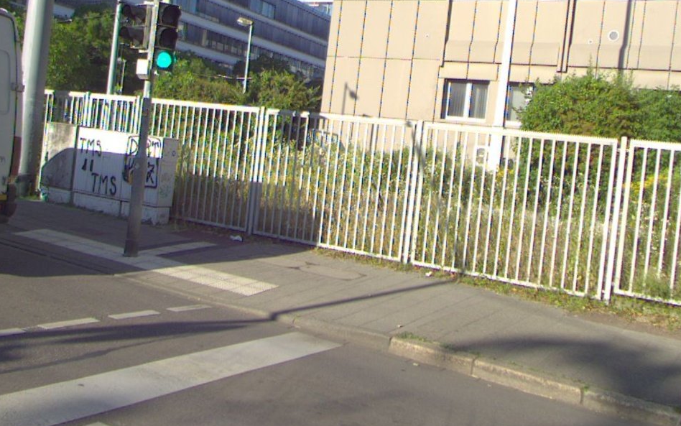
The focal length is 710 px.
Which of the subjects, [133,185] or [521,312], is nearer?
[521,312]

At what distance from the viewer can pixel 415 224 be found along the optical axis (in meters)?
9.80

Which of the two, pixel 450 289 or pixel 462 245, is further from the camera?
pixel 462 245

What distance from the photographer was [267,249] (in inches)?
401

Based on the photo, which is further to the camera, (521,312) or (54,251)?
(54,251)

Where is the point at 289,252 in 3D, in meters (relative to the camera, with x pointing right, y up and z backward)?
(-0.73, -0.53, -10.09)

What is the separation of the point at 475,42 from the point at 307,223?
18.1 metres

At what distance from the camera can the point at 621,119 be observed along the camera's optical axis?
41.6 feet

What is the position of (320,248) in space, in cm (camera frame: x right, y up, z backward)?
(-29, -49, -1042)

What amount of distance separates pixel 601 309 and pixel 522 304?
100 centimetres

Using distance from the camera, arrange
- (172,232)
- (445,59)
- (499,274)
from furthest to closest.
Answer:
1. (445,59)
2. (172,232)
3. (499,274)

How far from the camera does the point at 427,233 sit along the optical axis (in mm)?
9851

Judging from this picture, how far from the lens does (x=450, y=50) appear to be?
27.1m

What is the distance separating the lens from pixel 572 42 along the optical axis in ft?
82.4

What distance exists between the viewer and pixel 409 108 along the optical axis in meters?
28.1

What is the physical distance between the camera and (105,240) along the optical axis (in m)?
9.73

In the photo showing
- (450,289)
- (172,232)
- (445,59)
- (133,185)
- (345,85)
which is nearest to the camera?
(450,289)

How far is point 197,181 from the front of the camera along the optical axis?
1194 centimetres

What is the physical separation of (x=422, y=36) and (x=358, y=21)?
2992mm

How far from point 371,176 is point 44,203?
5713mm

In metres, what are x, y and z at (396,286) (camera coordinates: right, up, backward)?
(0.66, -0.84, -8.48)

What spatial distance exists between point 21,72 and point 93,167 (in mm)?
4856

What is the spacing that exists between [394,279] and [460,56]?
770 inches
